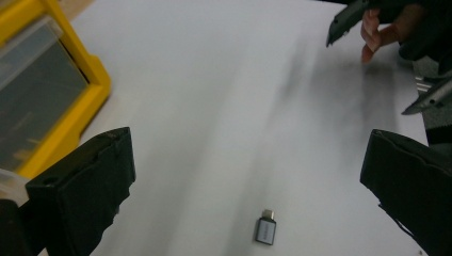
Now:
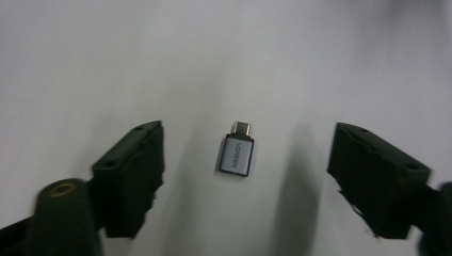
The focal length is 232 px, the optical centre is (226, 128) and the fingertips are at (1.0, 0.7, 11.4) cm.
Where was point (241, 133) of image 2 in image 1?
[268, 217]
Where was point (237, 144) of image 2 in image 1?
[266, 224]
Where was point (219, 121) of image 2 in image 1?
[254, 207]
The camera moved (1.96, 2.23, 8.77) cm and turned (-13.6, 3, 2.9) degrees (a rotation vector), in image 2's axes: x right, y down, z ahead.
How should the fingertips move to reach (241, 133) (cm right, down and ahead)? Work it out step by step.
Same point in image 1: (268, 217)
Lens distortion: small
With the camera's turn undone = (268, 217) rotated by (13.6, -3, -2.9) degrees = (256, 156)
Parallax in y = 156 - 133 = 23 px
Pixels from centre = 156 - 128 = 28 px
Depth = (focal length × move down - pixels from centre × move ahead) / parallax = (232 × 2.23 - 28 × 8.77) / 23 = (517.36 - 245.56) / 23 = 271.8 / 23 = 11.8 cm
Right of the camera = (x - centre x) × depth / focal length = (241 - 226) × 11.8 / 232 = 0.8 cm
Down from the camera = (y - centre y) × depth / focal length = (133 - 128) × 11.8 / 232 = 0.3 cm
Offset = (right, down, depth) - fingertips = (0.8, 0.3, 11.8) - (1.0, 0.7, 11.4) = (-0.2, -0.4, 0.4) cm
Between the fingers? maybe
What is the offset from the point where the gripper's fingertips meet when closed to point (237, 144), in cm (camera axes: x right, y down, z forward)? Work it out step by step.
Same point in image 1: (266, 224)
Lens distortion: small
With the camera's turn undone = (266, 224) rotated by (13.6, -3, -2.9) degrees = (255, 162)
Parallax in x = 255 - 237 = 18 px
Pixels from centre = 255 - 226 = 29 px
Depth = (focal length × move right - pixels from centre × move ahead) / parallax = (232 × 1.96 - 29 × 8.77) / 18 = (454.72 - 254.33) / 18 = 200.39 / 18 = 11.1 cm
Right of the camera = (x - centre x) × depth / focal length = (237 - 226) × 11.1 / 232 = 0.5 cm
Down from the camera = (y - centre y) × depth / focal length = (144 - 128) × 11.1 / 232 = 0.8 cm
Offset = (right, down, depth) - fingertips = (0.5, 0.8, 11.1) - (1.0, 0.7, 11.4) = (-0.5, 0.1, -0.3) cm
Between the fingers? yes
